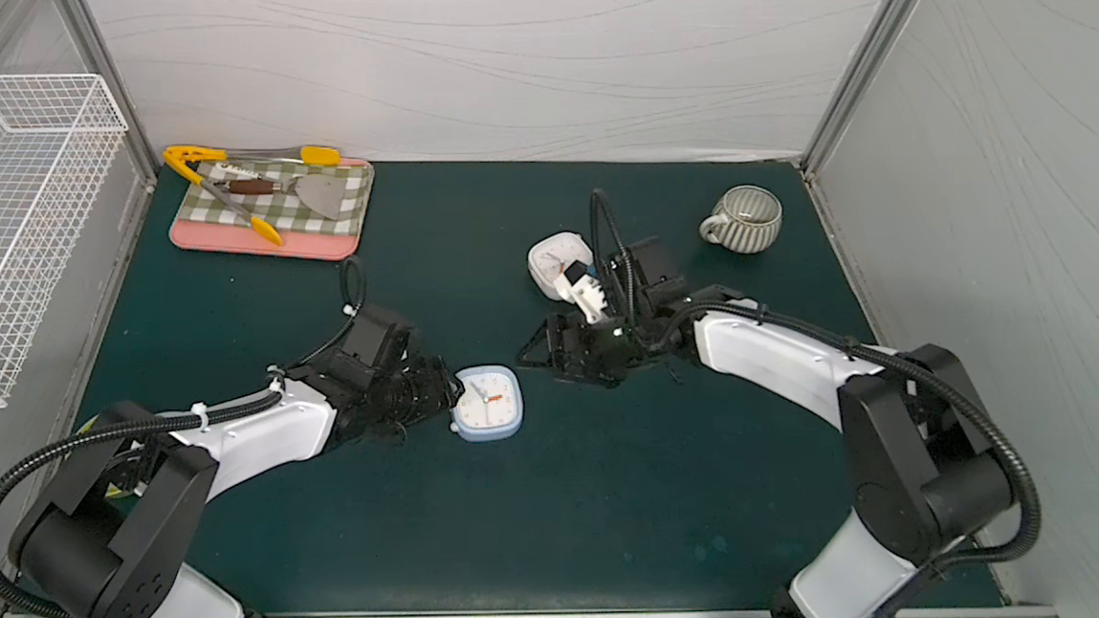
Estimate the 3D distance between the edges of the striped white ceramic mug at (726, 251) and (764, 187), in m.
0.130
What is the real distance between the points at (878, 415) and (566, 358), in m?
0.367
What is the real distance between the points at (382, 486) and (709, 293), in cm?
46.4
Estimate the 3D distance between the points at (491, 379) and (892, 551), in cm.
51.3
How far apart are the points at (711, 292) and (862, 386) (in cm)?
22.4
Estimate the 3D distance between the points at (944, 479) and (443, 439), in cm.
56.7
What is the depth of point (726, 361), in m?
0.645
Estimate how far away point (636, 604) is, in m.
0.795
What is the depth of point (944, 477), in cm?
47.2
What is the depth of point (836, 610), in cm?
61.5
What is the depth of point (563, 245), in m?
1.085
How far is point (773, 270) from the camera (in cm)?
110.4
